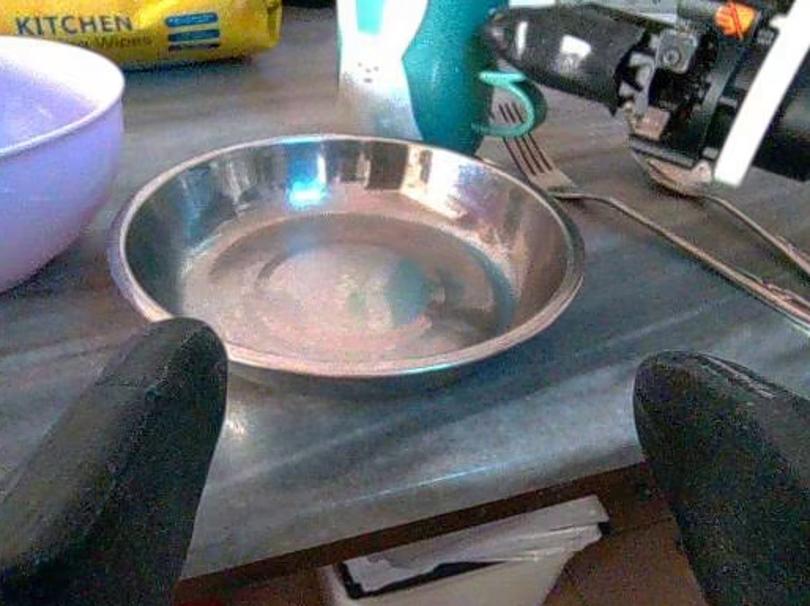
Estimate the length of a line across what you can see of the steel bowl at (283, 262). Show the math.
Actual size: about 14.8 cm
Edges: (111, 262), (582, 262)
Apparent size = 582 - 111 = 471 px
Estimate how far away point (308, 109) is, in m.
0.38
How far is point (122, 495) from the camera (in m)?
0.06
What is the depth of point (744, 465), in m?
0.07
